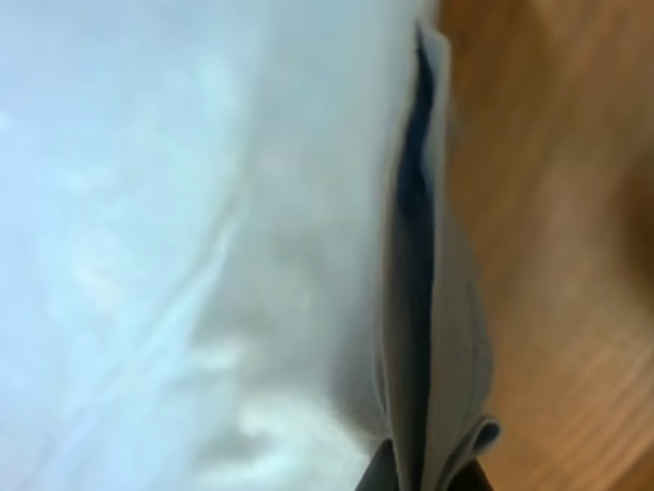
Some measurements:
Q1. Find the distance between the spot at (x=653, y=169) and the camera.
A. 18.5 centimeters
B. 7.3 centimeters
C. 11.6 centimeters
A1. A

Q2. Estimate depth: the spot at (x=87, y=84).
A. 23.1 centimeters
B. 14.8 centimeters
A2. A

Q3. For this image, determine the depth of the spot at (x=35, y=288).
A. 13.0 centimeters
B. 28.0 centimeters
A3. B

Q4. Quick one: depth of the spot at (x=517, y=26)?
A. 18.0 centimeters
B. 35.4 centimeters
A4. A

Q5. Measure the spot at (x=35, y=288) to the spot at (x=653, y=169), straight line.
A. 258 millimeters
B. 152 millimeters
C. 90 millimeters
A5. A

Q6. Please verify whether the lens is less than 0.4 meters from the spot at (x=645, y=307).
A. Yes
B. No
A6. A

